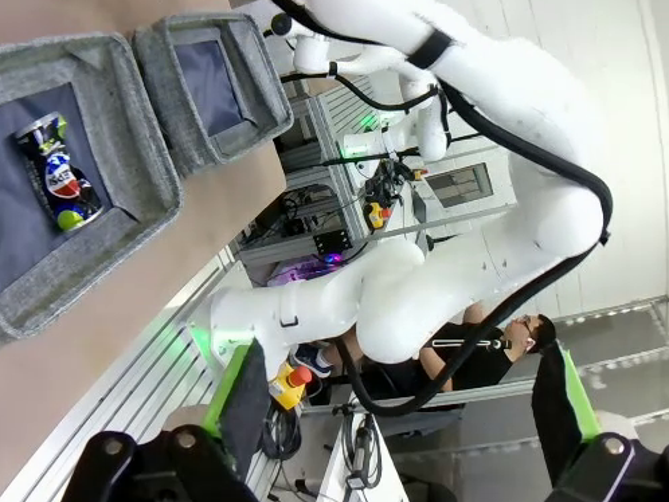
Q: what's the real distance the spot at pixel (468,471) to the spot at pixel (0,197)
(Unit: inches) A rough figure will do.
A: approx 125 in
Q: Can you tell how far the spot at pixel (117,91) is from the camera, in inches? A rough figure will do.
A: About 19 in.
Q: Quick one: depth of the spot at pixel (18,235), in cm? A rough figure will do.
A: I'd say 39 cm.
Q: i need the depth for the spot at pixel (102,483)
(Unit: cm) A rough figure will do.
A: The depth is 9 cm.
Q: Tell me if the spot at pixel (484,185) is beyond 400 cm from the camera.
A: no
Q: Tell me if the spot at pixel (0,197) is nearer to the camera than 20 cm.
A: no
